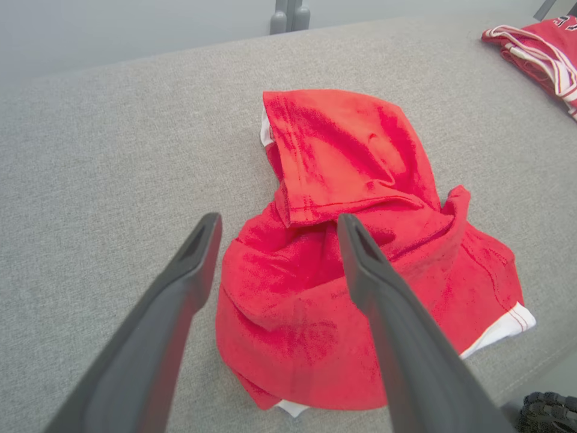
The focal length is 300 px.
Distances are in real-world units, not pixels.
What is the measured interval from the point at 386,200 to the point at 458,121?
0.208 metres

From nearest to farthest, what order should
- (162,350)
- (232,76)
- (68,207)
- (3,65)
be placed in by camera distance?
(162,350)
(68,207)
(232,76)
(3,65)

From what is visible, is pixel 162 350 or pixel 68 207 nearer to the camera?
pixel 162 350

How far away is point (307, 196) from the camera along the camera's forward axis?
226 mm

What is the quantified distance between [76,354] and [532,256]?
0.406 meters

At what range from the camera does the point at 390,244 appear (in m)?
0.196

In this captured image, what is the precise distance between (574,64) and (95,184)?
64.0cm

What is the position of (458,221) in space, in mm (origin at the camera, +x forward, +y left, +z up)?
(219, -123, -3)

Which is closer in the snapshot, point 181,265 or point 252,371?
point 181,265

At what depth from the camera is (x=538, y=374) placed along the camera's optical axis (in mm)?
268

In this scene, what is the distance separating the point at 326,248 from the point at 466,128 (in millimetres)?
246

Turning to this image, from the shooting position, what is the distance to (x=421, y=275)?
210 millimetres

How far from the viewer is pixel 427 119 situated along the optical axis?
344 millimetres

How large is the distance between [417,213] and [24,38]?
717mm

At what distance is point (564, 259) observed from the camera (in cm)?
30.4

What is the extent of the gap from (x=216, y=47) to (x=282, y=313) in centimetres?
36.0

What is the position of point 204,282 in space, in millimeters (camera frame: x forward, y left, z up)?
(82, 24, -19)

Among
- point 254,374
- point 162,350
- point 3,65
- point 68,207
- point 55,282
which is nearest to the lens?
point 162,350

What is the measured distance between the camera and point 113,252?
9.17 inches

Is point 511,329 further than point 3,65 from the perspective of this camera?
No

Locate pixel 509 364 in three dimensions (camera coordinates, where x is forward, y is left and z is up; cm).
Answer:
(26.3, -19.2, -12.8)

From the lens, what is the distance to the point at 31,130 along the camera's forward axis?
0.912ft

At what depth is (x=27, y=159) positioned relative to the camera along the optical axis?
0.262 m
